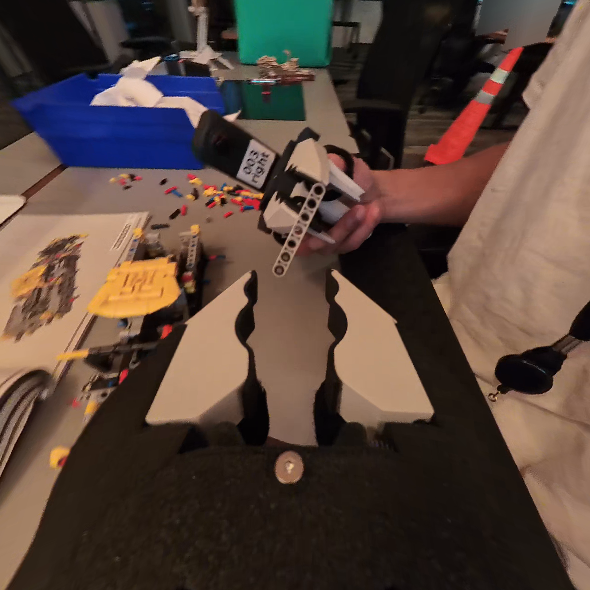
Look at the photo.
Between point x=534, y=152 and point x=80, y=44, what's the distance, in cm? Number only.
169.6
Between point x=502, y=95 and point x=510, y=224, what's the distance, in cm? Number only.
416.6
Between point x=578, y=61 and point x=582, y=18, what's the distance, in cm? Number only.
3.4
